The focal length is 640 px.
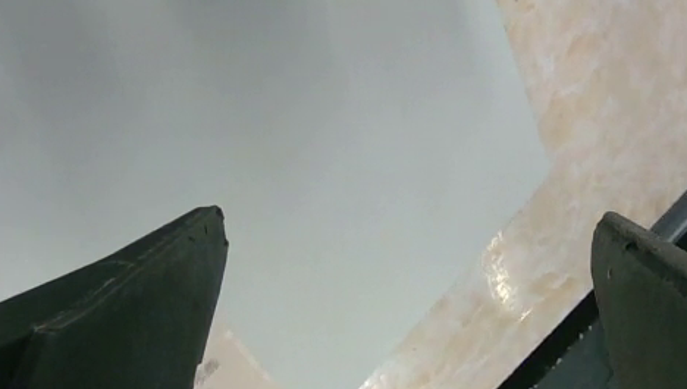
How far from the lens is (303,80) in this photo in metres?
0.243

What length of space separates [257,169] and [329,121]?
1.41 inches

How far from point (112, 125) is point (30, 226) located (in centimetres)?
3.9

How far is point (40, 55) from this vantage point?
191mm

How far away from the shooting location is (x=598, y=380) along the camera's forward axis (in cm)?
46.0

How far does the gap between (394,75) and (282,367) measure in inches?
5.04

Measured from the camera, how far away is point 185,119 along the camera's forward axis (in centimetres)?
22.2

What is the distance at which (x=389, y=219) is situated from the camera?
28.2cm

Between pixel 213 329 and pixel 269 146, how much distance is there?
0.069m

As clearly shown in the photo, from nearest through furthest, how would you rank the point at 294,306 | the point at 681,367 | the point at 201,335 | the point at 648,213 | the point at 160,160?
the point at 681,367, the point at 201,335, the point at 160,160, the point at 294,306, the point at 648,213

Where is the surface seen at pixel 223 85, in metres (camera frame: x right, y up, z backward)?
(-0.042, 0.039, -0.226)

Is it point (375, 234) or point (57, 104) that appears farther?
point (375, 234)

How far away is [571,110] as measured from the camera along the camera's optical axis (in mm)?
354

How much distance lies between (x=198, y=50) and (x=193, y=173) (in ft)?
0.142

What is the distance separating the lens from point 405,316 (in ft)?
1.002

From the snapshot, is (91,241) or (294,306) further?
(294,306)

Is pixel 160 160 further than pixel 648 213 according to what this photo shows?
No

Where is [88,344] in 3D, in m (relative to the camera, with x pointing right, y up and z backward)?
(-0.035, -0.020, -0.092)

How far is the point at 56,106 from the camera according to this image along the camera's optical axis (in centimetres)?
19.8

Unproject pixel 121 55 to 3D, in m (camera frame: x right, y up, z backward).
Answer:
(-0.070, 0.044, -0.204)

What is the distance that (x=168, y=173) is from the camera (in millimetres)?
224

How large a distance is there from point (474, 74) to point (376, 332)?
128mm

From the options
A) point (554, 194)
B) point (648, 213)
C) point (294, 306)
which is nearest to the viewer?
point (294, 306)
